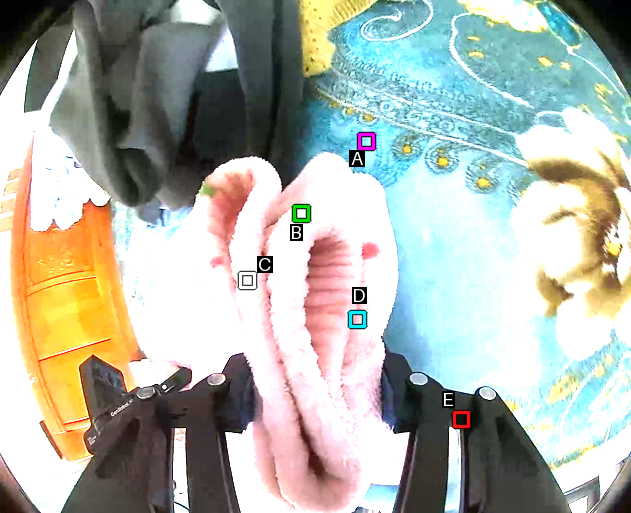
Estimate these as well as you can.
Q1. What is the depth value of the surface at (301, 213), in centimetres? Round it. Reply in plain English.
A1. From the viewpoint of this photo, the surface at (301, 213) is 8 cm away.

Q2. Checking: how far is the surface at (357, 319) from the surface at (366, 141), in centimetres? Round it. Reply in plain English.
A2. The surface at (366, 141) lies at a distance from the surface at (357, 319) of about 12 cm.

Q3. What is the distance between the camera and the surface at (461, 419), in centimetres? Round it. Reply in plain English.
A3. Seen from the camera, the surface at (461, 419) lies at a depth of 6 cm.

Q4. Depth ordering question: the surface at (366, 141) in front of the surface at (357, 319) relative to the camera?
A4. nope

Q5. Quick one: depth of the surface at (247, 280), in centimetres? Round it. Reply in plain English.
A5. The distance from the camera to the surface at (247, 280) is 8 cm.

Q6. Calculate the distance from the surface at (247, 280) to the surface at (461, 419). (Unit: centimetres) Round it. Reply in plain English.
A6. Taking depth into account, the surface at (247, 280) and the surface at (461, 419) are 9 cm apart.

